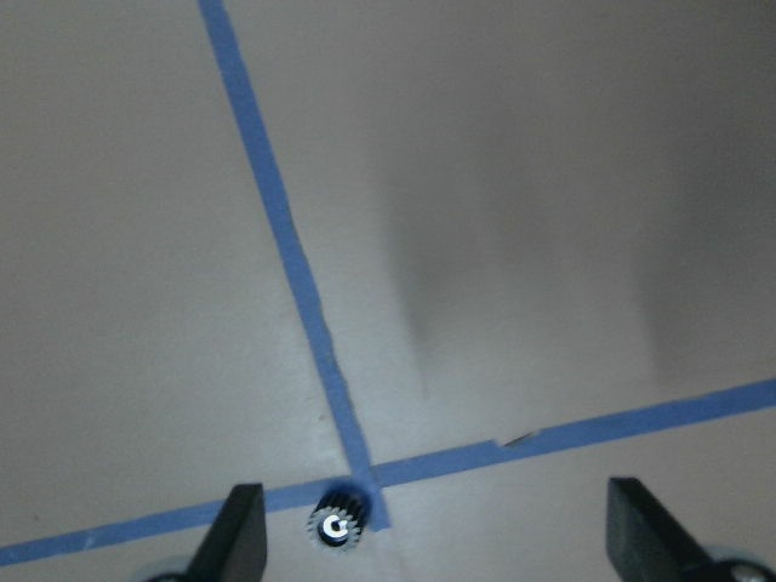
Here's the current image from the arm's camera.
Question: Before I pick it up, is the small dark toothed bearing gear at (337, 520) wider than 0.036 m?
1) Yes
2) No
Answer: 2) No

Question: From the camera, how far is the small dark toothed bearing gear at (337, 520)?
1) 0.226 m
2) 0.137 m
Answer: 1) 0.226 m

